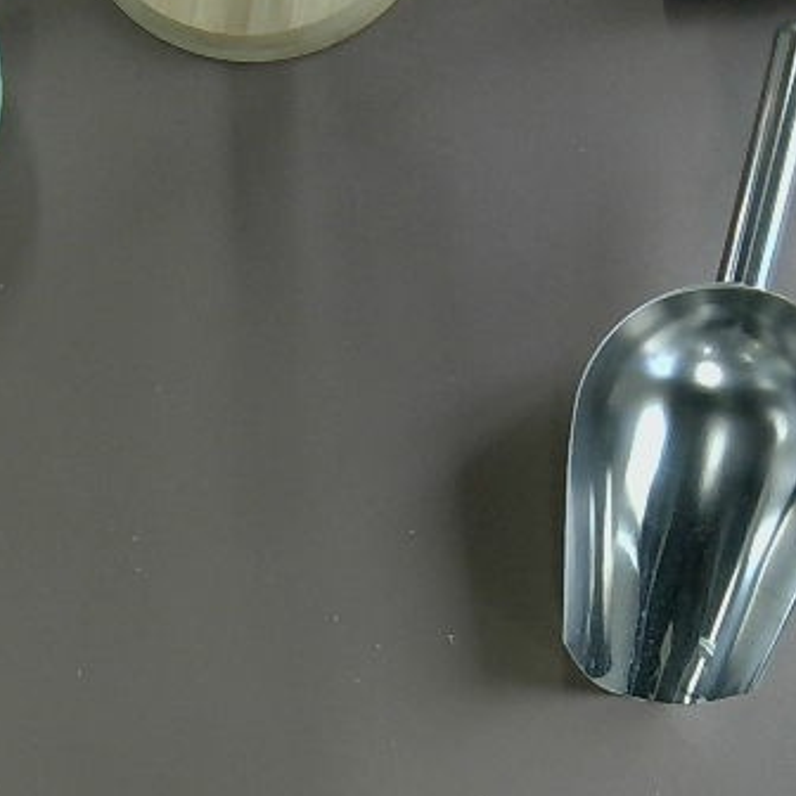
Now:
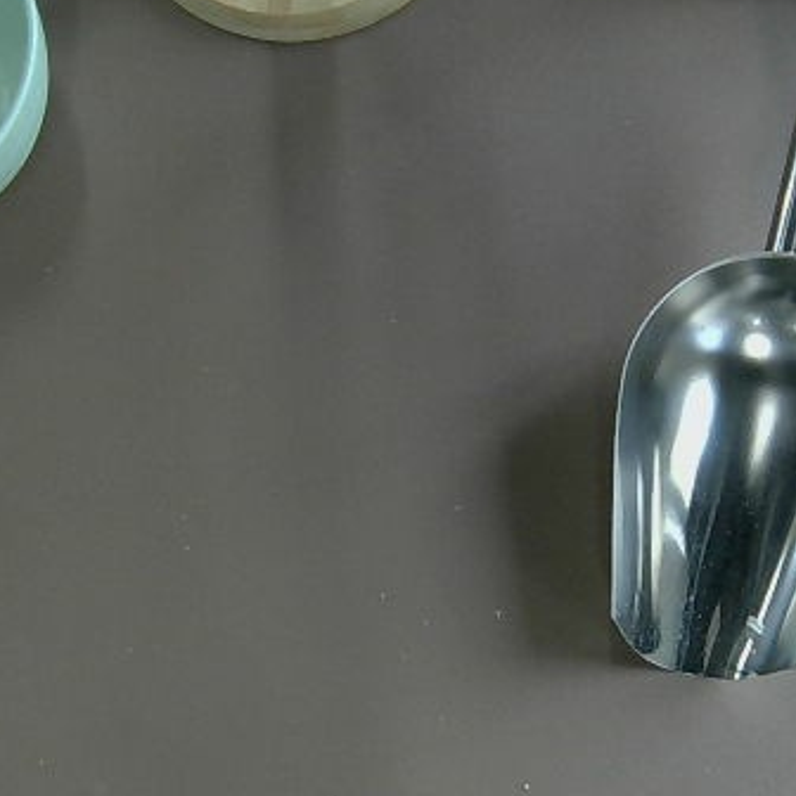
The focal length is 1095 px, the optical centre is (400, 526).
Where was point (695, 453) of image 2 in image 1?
[646, 479]
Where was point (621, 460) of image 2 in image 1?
[574, 486]
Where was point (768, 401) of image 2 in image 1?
[719, 429]
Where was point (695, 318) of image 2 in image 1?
[647, 346]
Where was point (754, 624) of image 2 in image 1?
[705, 646]
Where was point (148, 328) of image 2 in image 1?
[101, 347]
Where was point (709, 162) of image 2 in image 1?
[662, 190]
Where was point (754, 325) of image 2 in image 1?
[705, 354]
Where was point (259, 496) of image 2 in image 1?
[212, 518]
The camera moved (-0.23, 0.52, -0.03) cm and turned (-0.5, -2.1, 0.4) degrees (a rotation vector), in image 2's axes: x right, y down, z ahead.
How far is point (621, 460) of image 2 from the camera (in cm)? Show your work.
In image 1: (574, 486)
Lens distortion: small
With the camera's turn undone = (574, 486) rotated by (0.5, 2.1, -0.4) degrees = (615, 475)
Disparity in y = 475 - 460 = 15 px
Pixels from centre = 475 - 526 = -51 px
Depth = (focal length * move down - pixels from centre * move ahead) / disparity = (1095 * 0.52 - (-51) * (-0.03)) / 15 = (569.4 - 1.53) / 15 = 567.87 / 15 = 37.9 cm
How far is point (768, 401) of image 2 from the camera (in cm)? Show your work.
In image 1: (719, 429)
Lens distortion: small
With the camera's turn undone = (719, 429) rotated by (0.5, 2.1, -0.4) degrees = (763, 416)
Disparity in y = 416 - 401 = 15 px
Pixels from centre = 416 - 526 = -110 px
Depth = (focal length * move down - pixels from centre * move ahead) / disparity = (1095 * 0.52 - (-110) * (-0.03)) / 15 = (569.4 - 3.3) / 15 = 566.1 / 15 = 37.7 cm
